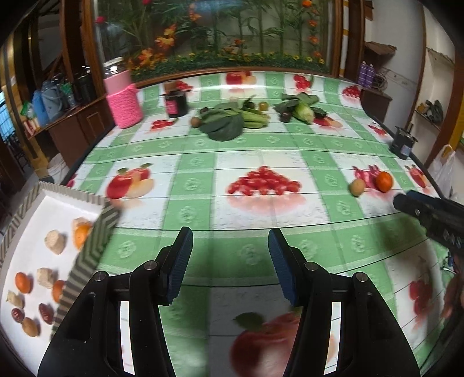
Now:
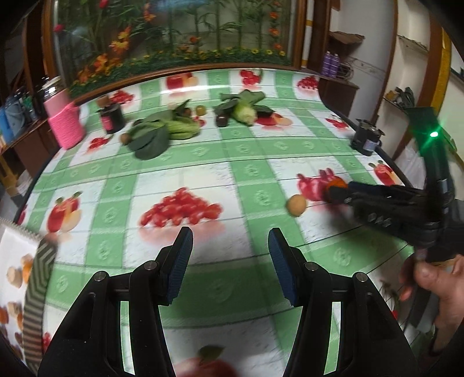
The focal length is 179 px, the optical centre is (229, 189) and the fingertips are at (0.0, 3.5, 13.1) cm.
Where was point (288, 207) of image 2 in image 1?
[351, 189]
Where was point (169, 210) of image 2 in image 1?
[255, 182]
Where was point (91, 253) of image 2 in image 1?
[170, 217]
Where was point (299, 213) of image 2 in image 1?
[359, 194]
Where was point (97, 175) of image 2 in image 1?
[169, 150]
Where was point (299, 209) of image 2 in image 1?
[359, 191]
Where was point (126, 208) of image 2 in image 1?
[210, 178]
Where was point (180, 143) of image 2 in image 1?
[251, 131]
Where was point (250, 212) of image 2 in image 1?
[323, 189]
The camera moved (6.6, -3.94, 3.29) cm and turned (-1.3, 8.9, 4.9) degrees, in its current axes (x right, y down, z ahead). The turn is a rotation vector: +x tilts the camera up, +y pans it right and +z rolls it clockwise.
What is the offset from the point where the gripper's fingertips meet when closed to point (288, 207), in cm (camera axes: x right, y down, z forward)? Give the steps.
In image 1: (351, 189)
Lens distortion: too large to triangulate
Depth: about 19.5 cm
Right of the camera: about 6.7 cm
Down from the camera: about 2.1 cm
Offset = (right, down, depth) - fingertips = (6.7, 2.1, 19.5) - (0.0, 3.5, 13.1) = (6.7, -1.4, 6.4) cm
Between the fingers? no
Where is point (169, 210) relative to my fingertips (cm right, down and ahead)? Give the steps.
In image 1: (255, 182)
Lens distortion: small
Without the rotation = (255, 182) rotated by (1.3, -8.9, -4.9) degrees = (226, 177)
Shift in x = 226 - 169 = 57 px
Pixels from centre = 226 - 229 = -3 px
Depth = (focal length * move right - pixels from centre * move ahead) / shift = (179 * 6.6 - (-3) * 3.29) / 57 = (1181.4 - (-9.87)) / 57 = 1191.27 / 57 = 20.9 cm
Right of the camera: about -7.3 cm
Down from the camera: about 2.5 cm
Offset = (right, down, depth) - fingertips = (-7.3, 2.5, 20.9) - (0.0, 3.5, 13.1) = (-7.3, -1.0, 7.8) cm
Between the fingers? no
